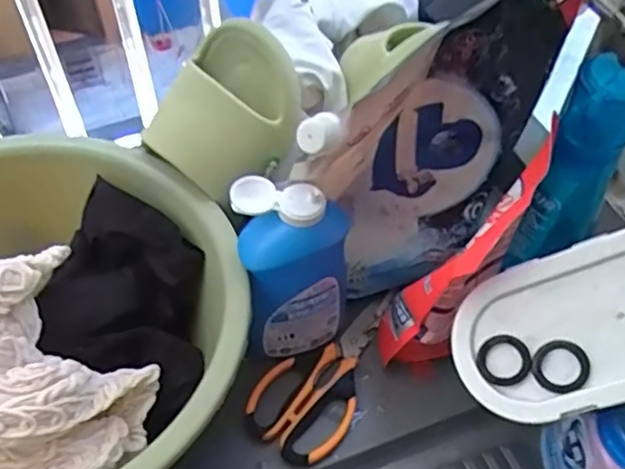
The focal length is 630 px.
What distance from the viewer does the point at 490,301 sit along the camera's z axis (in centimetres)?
44.8

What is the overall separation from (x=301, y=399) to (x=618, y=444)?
0.794ft

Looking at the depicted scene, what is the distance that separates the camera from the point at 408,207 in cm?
56.5

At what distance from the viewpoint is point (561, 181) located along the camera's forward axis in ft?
1.67

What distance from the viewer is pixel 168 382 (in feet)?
1.61

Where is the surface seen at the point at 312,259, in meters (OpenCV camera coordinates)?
(0.000, 0.019, 0.468)

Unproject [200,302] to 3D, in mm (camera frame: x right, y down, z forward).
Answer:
(-93, 57, 519)

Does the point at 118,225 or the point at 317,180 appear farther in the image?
the point at 118,225

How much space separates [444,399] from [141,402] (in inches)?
10.22

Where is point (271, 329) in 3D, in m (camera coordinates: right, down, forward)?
(-0.035, 0.080, 0.526)

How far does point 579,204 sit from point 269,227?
0.25m

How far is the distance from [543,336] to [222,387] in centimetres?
21.9

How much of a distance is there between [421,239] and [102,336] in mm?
287

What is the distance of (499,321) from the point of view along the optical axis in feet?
1.46

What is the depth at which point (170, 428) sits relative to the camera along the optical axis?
39.6cm

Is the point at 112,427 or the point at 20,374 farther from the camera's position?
the point at 112,427

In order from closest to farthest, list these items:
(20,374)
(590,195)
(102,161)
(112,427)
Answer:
(20,374), (112,427), (590,195), (102,161)

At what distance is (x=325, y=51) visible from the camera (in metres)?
0.55

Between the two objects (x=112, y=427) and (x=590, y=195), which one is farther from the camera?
(x=590, y=195)

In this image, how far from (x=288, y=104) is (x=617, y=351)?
0.29 meters

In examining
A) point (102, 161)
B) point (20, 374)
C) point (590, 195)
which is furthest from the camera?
point (102, 161)

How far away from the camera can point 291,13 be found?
1.825 feet

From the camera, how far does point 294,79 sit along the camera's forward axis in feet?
1.62
